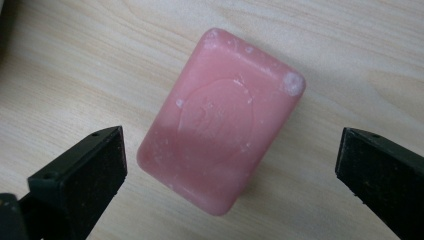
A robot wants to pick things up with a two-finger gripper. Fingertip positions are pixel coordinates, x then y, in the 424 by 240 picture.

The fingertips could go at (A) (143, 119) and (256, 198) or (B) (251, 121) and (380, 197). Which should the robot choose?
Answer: A

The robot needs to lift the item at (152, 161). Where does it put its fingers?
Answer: [[162, 86], [280, 157]]

